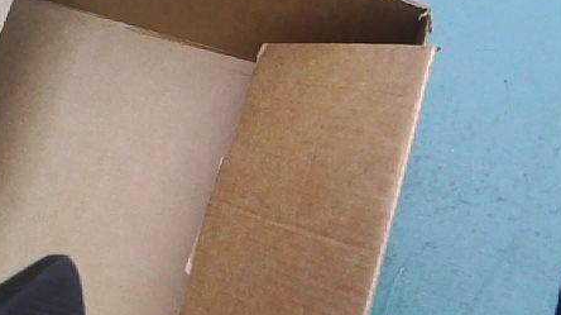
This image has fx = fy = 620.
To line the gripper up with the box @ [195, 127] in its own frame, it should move 6.9 centimeters left and 5.0 centimeters down.
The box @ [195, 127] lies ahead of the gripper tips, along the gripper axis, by 23.5 centimeters.
